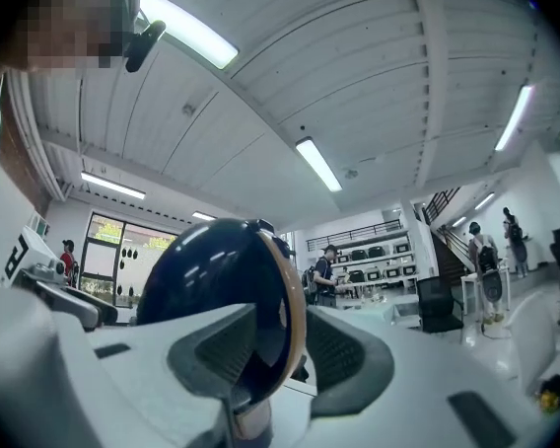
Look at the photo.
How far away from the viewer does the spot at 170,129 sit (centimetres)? 138.3 centimetres
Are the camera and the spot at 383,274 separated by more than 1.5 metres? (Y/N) Y
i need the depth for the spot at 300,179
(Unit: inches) 96.8 inches
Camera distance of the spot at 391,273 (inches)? 85.5 inches
